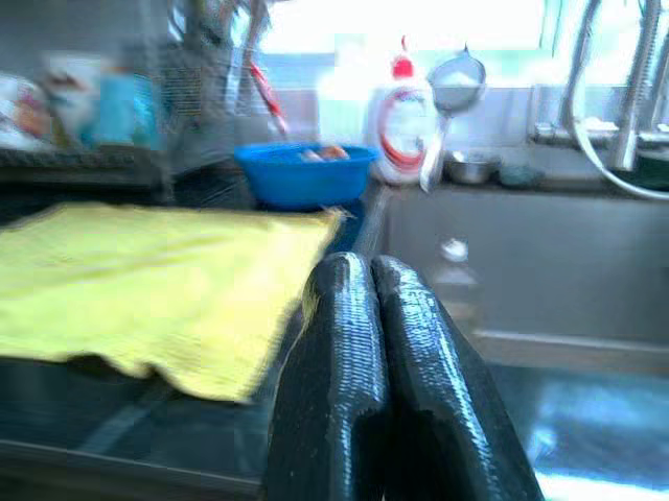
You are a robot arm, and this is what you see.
Given 0.42 metres, is the surface at x=86, y=76 nearer the camera than that? Yes or no?

no

What's the straight distance from the surface at x=209, y=56 over to the surface at x=254, y=338?

0.387 metres

What is the depth value of the surface at x=111, y=478?

0.142 metres

Can you tell me which is farther away, the surface at x=254, y=338 or the surface at x=621, y=113?

the surface at x=621, y=113

What's the z-distance of the surface at x=643, y=477 from the camera?

0.132 metres

Give me the range from the camera to the surface at x=190, y=158.

0.540 metres

Along the viewing direction, how far away is the surface at x=209, y=56?

0.473 metres

